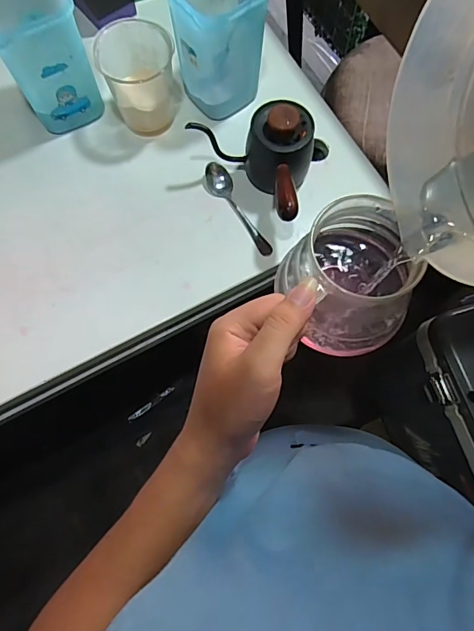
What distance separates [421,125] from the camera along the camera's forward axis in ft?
0.879

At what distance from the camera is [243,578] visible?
21.6 centimetres

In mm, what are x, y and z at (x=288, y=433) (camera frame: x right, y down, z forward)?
(51, 116, 426)

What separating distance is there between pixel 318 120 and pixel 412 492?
0.471m

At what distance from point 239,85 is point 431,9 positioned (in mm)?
375

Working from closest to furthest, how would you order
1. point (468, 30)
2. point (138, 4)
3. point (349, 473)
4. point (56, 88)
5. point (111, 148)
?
point (468, 30), point (349, 473), point (56, 88), point (111, 148), point (138, 4)

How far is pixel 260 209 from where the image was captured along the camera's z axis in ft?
1.748

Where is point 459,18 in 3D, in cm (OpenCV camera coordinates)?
(11.9, -16.0, 23.2)

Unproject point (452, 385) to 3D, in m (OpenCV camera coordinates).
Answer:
(0.300, 0.098, 0.601)

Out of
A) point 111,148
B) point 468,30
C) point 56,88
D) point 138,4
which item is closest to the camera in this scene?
point 468,30

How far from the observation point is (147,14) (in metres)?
0.627

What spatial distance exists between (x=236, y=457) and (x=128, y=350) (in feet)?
0.912

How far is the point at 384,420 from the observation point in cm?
88.1

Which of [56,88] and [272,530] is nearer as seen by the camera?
[272,530]

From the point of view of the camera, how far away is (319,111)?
0.578 meters

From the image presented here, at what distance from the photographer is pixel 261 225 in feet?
1.733

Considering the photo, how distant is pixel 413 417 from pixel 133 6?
0.821 metres

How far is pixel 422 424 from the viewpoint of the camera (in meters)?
0.804

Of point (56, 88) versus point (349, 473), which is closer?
point (349, 473)

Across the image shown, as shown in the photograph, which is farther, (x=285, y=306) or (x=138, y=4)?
(x=138, y=4)

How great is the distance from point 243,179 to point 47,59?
0.252m

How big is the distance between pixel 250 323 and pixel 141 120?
14.48 inches

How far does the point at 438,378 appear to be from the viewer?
620 millimetres
